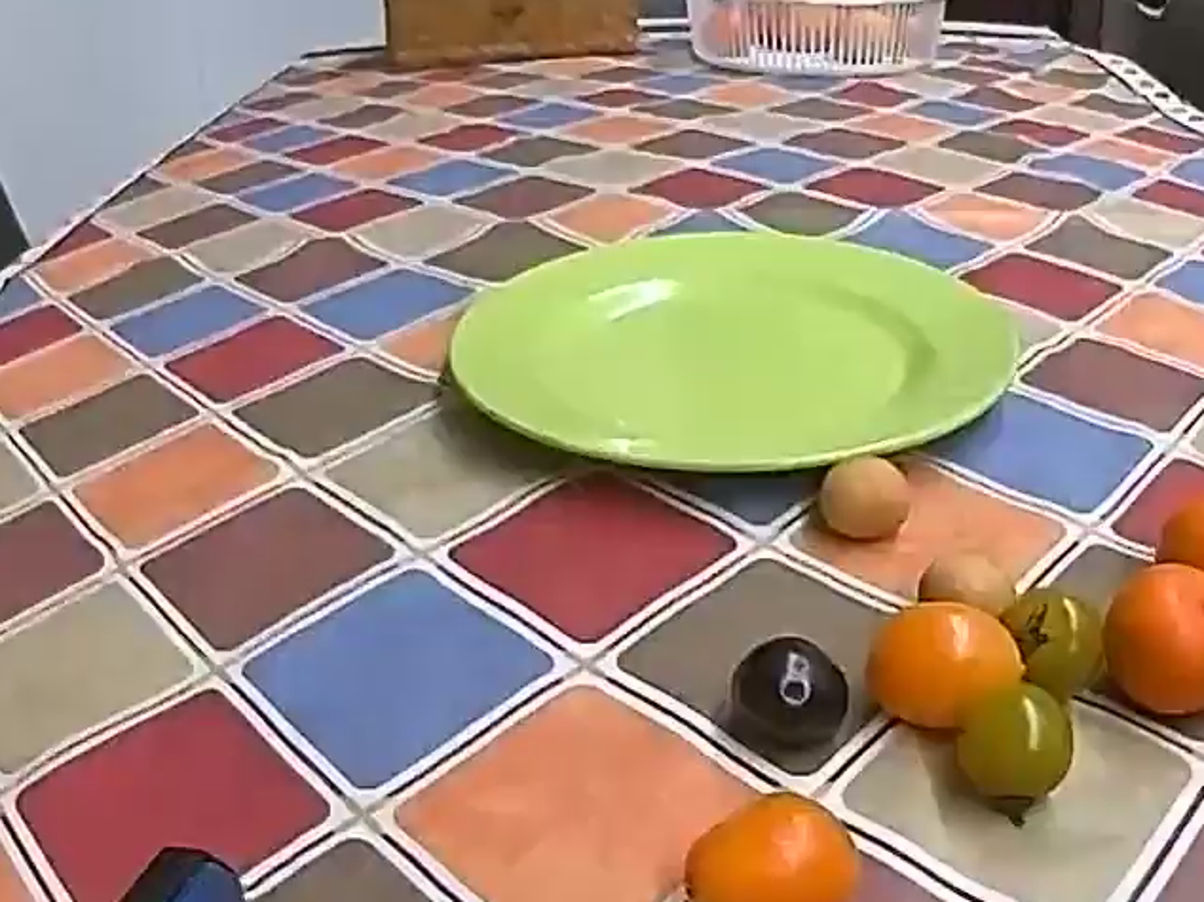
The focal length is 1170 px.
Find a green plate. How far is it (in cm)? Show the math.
Location: (703, 346)
Opposite edges: (451, 352), (1016, 352)
Size in the image = 1016 - 451 = 565 px
Physical size ≈ 21.9 cm
Depth = focal length * physical size / size in the image = 1170 * 21.9 / 565 = 45.4 cm
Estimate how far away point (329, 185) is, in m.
0.72
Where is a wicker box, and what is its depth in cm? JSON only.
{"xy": [566, 2], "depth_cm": 106.2}
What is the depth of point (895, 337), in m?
0.48
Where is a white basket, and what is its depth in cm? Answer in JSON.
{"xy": [777, 21], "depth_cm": 98.8}
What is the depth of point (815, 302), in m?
0.51
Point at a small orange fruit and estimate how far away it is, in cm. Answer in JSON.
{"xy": [766, 868], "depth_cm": 22.6}
